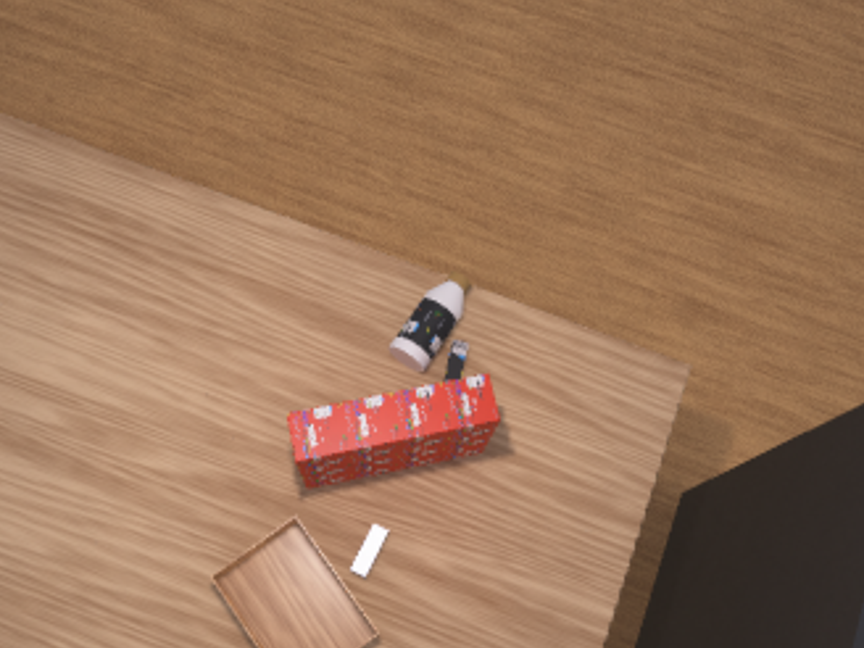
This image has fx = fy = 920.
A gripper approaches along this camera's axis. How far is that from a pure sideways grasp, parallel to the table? Approximately 70°.
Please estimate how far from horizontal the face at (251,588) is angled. Approximately 0°.
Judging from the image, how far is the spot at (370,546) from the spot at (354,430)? Approximately 7.3 inches.
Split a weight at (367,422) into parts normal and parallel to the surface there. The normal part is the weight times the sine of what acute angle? Approximately 90°.
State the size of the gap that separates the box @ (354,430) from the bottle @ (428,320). Approximately 2.3 inches.
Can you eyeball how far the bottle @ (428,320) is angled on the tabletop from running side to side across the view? Approximately 58°.
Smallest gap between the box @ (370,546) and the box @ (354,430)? Approximately 2.3 inches.
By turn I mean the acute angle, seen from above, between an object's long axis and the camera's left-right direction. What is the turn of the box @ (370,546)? Approximately 64°.
